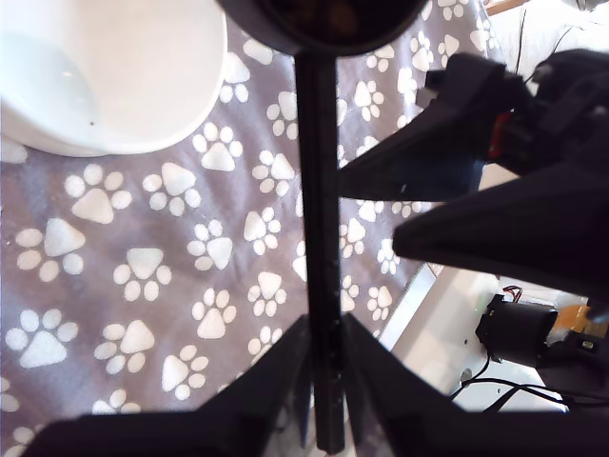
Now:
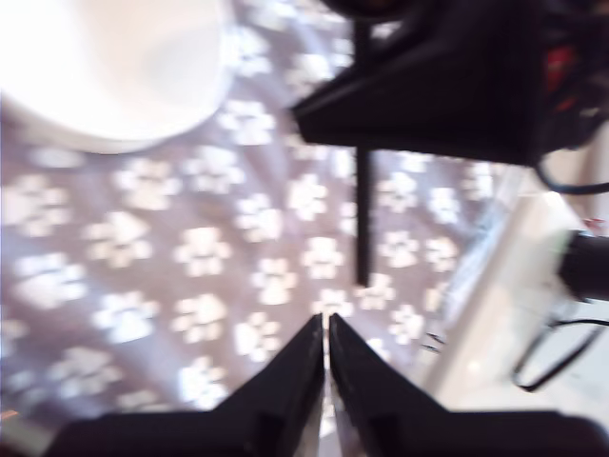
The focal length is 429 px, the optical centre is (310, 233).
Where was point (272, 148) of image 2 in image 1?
[236, 176]
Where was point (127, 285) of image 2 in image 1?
[47, 301]
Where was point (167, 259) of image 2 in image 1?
[100, 278]
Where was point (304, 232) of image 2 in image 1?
[253, 266]
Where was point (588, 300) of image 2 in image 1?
[498, 359]
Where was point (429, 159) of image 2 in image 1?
[380, 209]
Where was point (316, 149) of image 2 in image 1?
[278, 184]
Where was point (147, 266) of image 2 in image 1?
[73, 282]
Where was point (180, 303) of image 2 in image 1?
[107, 328]
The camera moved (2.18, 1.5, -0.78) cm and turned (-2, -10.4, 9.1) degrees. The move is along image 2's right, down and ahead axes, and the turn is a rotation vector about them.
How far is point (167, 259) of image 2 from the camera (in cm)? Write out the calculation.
In image 1: (100, 278)
Lens distortion: small
Corrected for the turn = (100, 278) rotated by (2, 10.4, -9.1) degrees = (198, 285)
Disparity in x = 198 - 167 = 31 px
Pixels from centre = 198 - 310 = -112 px
Depth = (focal length * move right - pixels from centre * move ahead) / disparity = (429 * 2.18 - (-112) * (-0.78)) / 31 = (935.22 - 87.36) / 31 = 847.86 / 31 = 27.4 cm
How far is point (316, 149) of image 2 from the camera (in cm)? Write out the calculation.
In image 1: (278, 184)
Lens distortion: small
Corrected for the turn = (278, 184) rotated by (2, 10.4, -9.1) degrees = (347, 168)
Disparity in x = 347 - 316 = 31 px
Pixels from centre = 347 - 310 = 37 px
Depth = (focal length * move right - pixels from centre * move ahead) / disparity = (429 * 2.18 - 37 * (-0.78)) / 31 = (935.22 - (-28.86)) / 31 = 964.08 / 31 = 31.1 cm
